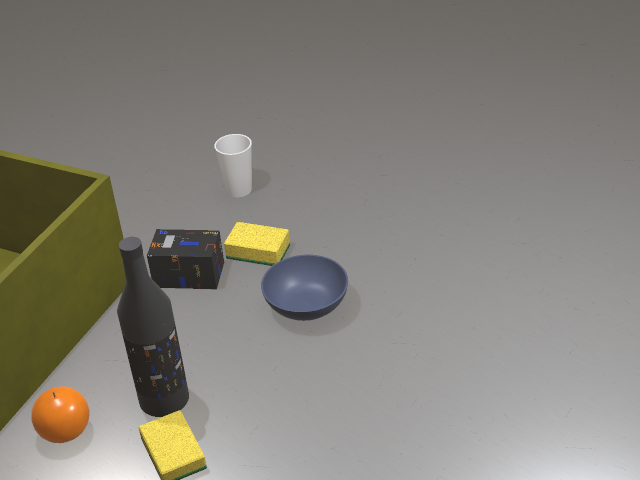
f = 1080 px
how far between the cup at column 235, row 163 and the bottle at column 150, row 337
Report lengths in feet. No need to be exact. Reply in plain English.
About 2 feet, straight-line.
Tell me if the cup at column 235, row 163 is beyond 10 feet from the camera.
nope
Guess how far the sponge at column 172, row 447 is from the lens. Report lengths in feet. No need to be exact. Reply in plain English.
Estimated at 5 feet.
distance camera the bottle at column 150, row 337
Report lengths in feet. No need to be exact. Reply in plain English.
About 5 feet from the camera.
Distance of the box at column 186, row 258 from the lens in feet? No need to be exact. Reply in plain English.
The box at column 186, row 258 sits about 6 feet away.
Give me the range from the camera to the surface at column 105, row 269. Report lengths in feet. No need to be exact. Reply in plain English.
Maybe 6 feet.
